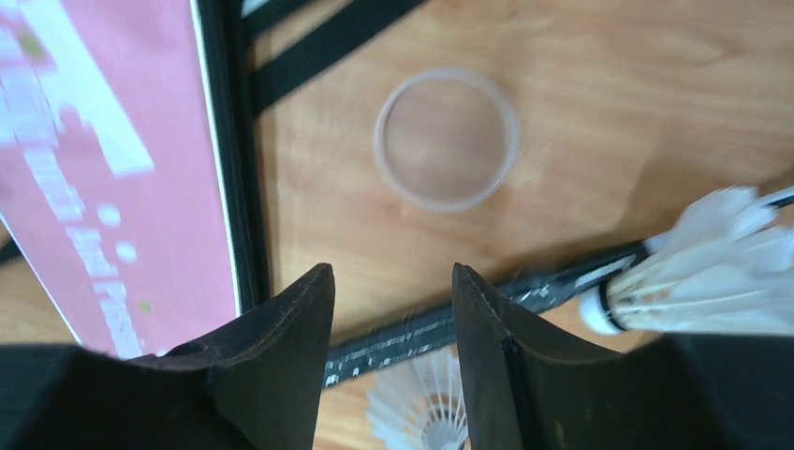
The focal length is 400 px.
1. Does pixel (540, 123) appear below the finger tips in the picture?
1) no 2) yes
1)
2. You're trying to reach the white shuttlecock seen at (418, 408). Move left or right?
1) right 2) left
1)
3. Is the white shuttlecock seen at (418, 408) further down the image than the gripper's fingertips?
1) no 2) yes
2)
